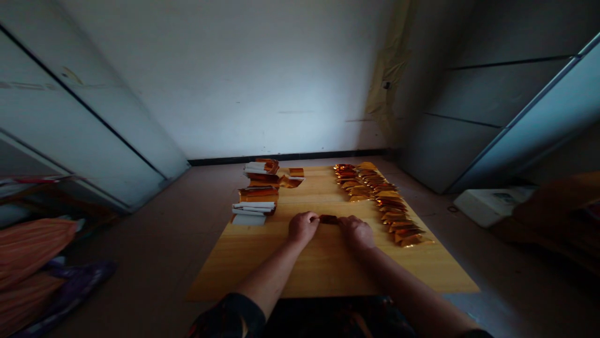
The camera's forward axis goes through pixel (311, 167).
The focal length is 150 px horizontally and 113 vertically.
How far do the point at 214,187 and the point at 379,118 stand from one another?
7.166 ft

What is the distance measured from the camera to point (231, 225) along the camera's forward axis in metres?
0.47

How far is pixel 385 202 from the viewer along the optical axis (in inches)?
20.48

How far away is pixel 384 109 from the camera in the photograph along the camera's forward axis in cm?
144.7

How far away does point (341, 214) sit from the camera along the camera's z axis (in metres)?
0.48

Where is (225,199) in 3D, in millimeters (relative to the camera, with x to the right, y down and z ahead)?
(-1071, 535, 1838)

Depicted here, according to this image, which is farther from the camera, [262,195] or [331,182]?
[331,182]

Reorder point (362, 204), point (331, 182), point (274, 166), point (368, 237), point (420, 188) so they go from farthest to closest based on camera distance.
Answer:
point (420, 188)
point (274, 166)
point (331, 182)
point (362, 204)
point (368, 237)

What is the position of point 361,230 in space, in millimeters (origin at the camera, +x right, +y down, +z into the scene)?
(125, 209, 368)

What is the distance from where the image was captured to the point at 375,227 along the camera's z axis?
427 mm

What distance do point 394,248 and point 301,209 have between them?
0.29 metres

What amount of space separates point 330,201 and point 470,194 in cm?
112.8

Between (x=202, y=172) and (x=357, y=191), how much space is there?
2001mm

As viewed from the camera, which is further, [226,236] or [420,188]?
[420,188]

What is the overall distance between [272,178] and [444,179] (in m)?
1.29

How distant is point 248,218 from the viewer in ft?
1.53

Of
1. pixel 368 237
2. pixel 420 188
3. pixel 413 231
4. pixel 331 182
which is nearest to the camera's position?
pixel 368 237

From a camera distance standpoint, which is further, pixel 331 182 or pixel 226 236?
pixel 331 182

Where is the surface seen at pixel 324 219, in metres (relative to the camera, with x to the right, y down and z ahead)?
(0.040, 0.210, 0.443)

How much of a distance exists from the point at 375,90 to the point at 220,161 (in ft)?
6.65

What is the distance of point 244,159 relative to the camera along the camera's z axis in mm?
1940

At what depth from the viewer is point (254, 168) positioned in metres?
0.63

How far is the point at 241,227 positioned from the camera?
0.46 meters
